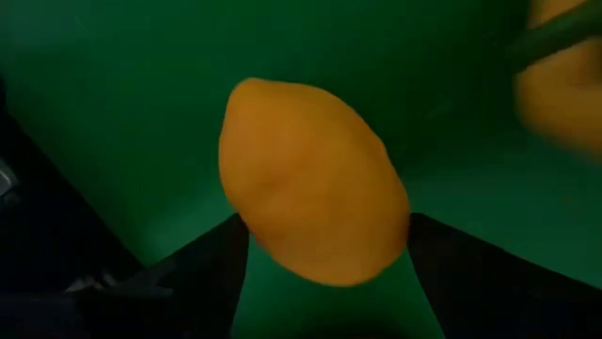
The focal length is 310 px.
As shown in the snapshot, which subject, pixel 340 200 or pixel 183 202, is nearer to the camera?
pixel 340 200

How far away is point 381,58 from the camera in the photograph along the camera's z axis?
0.12 m

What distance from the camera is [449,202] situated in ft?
0.47

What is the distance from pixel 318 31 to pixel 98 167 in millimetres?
142

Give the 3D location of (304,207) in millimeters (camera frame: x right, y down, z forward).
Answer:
(0, 11, 98)

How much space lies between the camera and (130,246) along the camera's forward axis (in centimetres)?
19.5

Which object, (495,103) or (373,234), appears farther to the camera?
(495,103)

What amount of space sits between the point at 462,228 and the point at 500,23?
0.298 feet

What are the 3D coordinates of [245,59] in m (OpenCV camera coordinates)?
(-0.025, -0.049, 0.132)

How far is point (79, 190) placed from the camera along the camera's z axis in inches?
7.14

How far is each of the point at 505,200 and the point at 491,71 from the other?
0.06 m

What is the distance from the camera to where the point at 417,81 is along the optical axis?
12.4cm

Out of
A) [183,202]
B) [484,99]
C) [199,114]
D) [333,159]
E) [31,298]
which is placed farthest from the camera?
[183,202]

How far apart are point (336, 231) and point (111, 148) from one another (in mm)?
135

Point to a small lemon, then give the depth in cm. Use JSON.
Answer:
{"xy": [315, 179], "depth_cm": 9.5}

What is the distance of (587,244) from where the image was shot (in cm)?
14.1

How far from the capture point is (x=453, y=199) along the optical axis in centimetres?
14.3

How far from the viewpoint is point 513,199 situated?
138 mm
